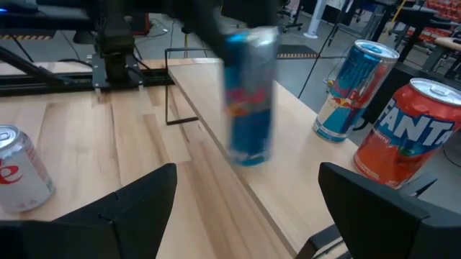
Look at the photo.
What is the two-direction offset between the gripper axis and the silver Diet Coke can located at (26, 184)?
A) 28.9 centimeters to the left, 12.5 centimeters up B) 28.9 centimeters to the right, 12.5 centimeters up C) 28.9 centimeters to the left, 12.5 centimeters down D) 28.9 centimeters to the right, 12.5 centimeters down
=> C) 28.9 centimeters to the left, 12.5 centimeters down
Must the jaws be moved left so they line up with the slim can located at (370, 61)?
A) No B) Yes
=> A) No
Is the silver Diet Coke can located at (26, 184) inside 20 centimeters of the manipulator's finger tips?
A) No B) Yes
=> A) No
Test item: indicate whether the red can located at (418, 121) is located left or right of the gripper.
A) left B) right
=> B) right
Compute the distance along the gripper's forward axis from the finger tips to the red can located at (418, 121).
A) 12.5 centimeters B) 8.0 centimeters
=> A) 12.5 centimeters
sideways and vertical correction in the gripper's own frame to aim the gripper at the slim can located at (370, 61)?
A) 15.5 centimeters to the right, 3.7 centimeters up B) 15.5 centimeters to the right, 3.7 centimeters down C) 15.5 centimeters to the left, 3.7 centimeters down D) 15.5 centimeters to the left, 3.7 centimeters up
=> A) 15.5 centimeters to the right, 3.7 centimeters up
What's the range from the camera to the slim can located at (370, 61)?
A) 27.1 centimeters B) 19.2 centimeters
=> A) 27.1 centimeters
